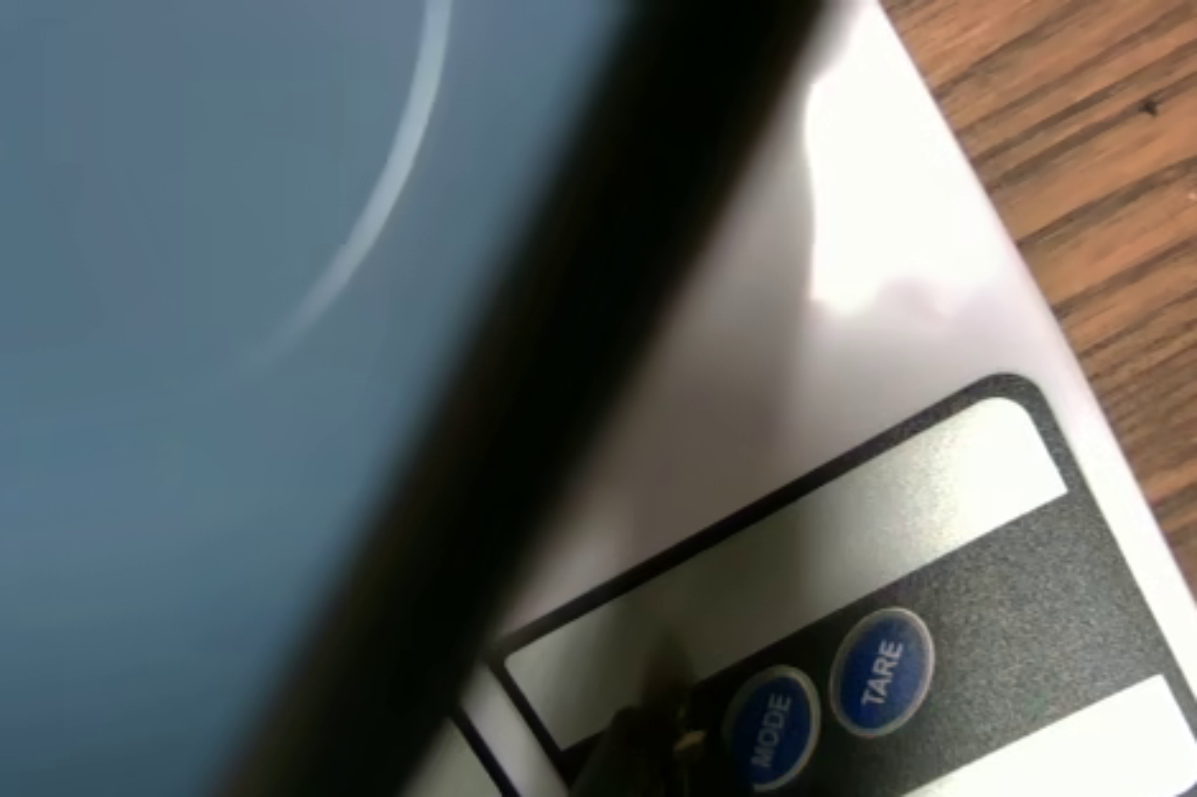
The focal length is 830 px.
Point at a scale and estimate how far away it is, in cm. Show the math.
Location: (857, 518)
Opposite edges: (472, 697), (1087, 390)
Size in the image = √((1087 − 472)² + (697 − 390)²) = 687 px
Real size ≈ 7.8 cm
Distance from the camera = focal length × real size / size in the image = 830 × 7.8 / 687 = 9.4 cm
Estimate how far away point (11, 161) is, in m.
0.111
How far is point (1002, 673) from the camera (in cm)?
9.4
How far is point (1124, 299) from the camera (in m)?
0.106
